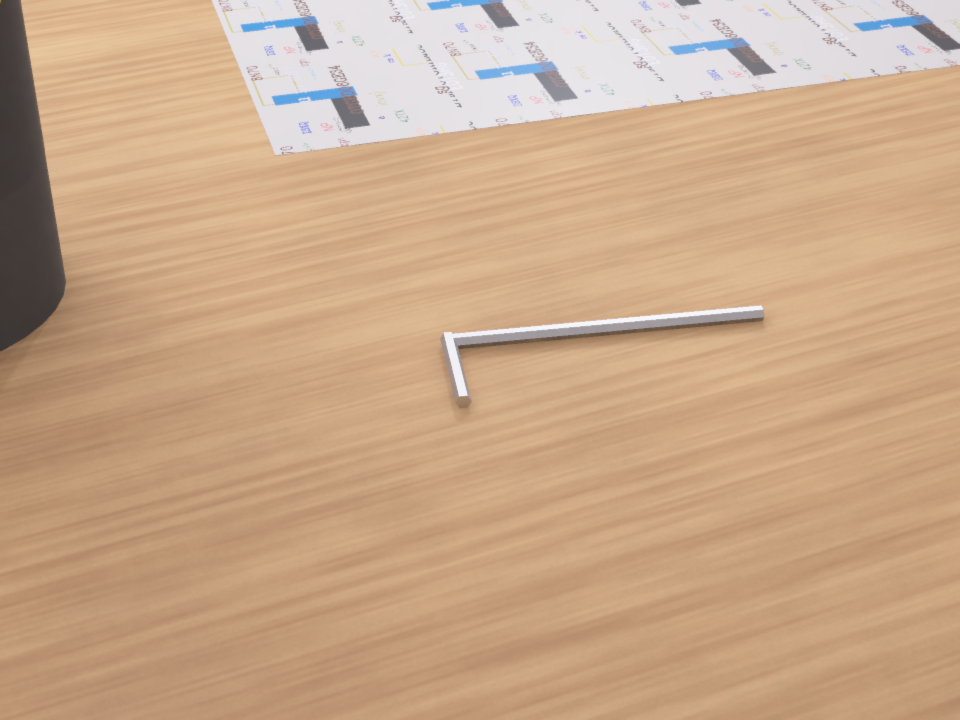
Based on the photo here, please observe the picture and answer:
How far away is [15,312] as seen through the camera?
0.470 metres

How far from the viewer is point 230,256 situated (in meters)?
0.512

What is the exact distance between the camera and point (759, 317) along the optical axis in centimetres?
47.2

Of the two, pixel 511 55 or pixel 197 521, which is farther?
pixel 511 55

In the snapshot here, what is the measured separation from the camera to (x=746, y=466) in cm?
41.7

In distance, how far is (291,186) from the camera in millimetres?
550

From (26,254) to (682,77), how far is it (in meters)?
0.246

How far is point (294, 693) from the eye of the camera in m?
0.355

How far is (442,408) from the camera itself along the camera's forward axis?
1.449 ft

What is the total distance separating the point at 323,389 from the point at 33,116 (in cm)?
10.5

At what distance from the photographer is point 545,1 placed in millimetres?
682

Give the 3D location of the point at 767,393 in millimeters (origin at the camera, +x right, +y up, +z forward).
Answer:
(70, -8, 444)

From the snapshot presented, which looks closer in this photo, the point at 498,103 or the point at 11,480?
the point at 11,480

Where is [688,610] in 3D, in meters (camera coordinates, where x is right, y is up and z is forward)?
(0.043, -0.052, 0.373)

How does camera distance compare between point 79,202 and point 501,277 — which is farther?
point 79,202

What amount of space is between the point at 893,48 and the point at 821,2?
0.165 ft

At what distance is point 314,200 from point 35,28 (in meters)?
0.189
